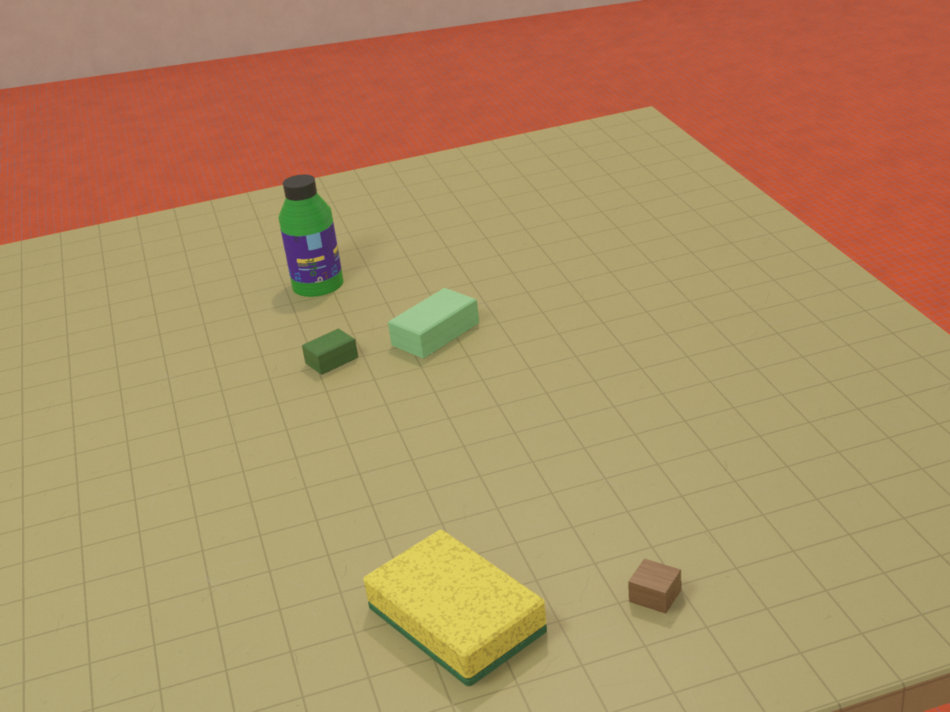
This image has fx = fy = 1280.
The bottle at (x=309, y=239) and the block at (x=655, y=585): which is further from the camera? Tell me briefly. My answer is the bottle.
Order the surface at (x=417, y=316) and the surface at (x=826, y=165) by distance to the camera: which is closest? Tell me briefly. the surface at (x=417, y=316)
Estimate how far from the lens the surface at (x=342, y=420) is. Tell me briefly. Close to 1027 millimeters.
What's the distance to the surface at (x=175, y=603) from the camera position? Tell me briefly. I'd estimate 859 millimeters.
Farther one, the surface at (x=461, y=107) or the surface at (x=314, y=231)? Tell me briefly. The surface at (x=461, y=107) is further.
